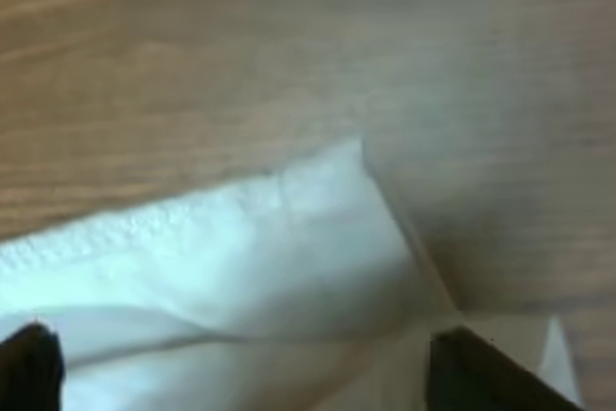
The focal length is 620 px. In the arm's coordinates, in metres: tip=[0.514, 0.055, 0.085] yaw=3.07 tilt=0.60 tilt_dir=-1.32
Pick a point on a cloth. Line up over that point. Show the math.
Cloth: pixel (241, 300)
Spot straight below the gripper: (305, 293)
Offset right in the picture ≈ -0.019 m
Offset up in the picture ≈ -0.002 m
Picture right, in the arm's axes = (cos(yaw), sin(yaw)) = (cos(3.07), sin(3.07)) = (-0.997, 0.072)
Picture up, in the arm's axes = (-sin(yaw), cos(yaw)) = (-0.072, -0.997)
Move = offset right × picture right + offset up × picture up = -0.019 × (-0.997, 0.072) + (-0.002) × (-0.072, -0.997) = (0.019, 0.001) m
Goal = tip + move = (0.514, 0.055) + (0.019, 0.001) = (0.533, 0.056) m
Length of the move = √(0.019² + 0.001²) = 0.019 m
Lined up before moving (within 0.02 m)? 0.019 < 0.02, so yes
